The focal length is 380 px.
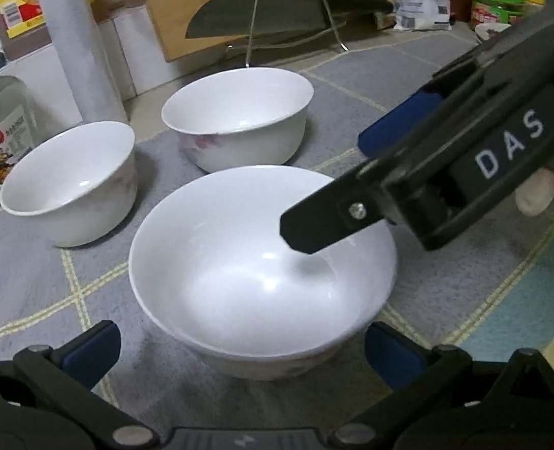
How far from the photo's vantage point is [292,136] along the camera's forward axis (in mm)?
252

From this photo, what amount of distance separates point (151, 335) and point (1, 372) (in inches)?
4.67

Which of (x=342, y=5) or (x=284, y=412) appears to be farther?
(x=342, y=5)

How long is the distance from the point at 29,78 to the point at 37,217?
250 mm

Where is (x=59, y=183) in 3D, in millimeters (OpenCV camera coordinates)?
(-173, -34, 265)

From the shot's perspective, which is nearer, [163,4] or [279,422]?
[279,422]

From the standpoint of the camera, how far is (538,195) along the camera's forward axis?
0.406ft

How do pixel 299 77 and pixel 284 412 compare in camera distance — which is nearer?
pixel 284 412

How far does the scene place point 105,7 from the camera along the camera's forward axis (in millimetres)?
356

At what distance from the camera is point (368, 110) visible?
336 mm

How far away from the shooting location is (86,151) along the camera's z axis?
0.888ft

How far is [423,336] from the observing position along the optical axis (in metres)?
0.172

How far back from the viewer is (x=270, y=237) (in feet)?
0.623

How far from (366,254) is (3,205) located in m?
0.222

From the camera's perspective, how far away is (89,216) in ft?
0.704

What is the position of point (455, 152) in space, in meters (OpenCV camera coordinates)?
(0.037, -0.015, 0.071)

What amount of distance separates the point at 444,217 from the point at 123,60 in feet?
1.424

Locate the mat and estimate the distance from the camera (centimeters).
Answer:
(10, 279), 22.3 centimeters
